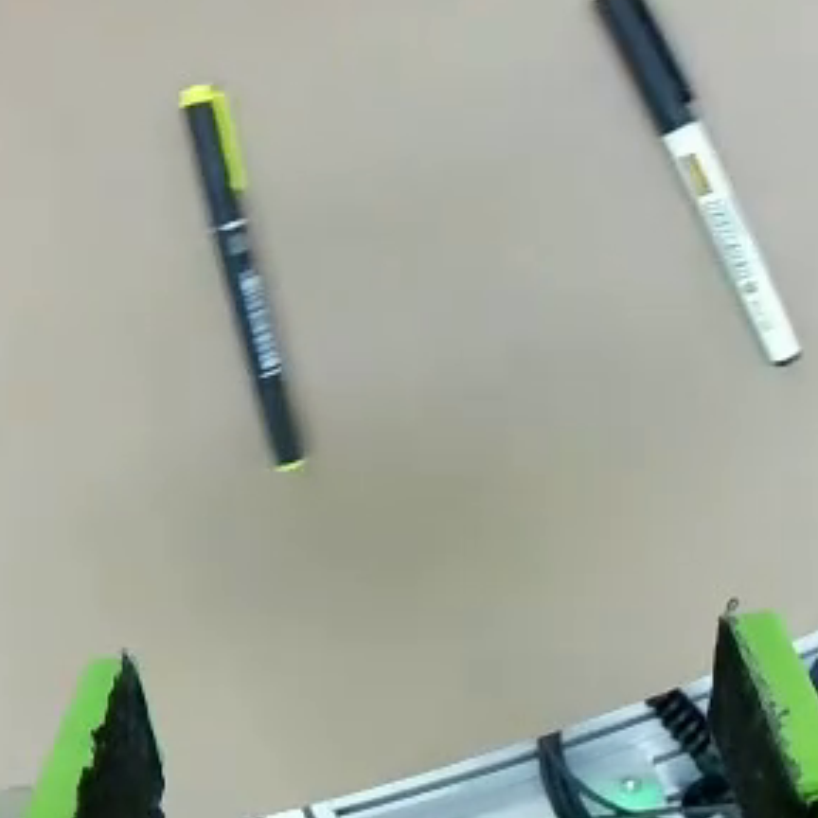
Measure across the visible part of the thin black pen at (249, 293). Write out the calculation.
Real size ≈ 13.3 cm
Endpoints: (199, 87), (292, 468)
Apparent size = sqrt((292 - 199)^2 + (468 - 87)^2) = 392 px
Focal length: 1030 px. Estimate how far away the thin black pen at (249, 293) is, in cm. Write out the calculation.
Distance from the camera = focal length * real size / apparent size = 1030 * 13.3 / 392 = 34.9 cm
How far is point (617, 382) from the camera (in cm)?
34.2
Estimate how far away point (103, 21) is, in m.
0.34
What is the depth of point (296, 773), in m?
0.38
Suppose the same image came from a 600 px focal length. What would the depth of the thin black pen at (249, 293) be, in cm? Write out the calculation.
Distance from the camera = focal length * real size / apparent size = 600 * 13.3 / 392 = 20.4 cm
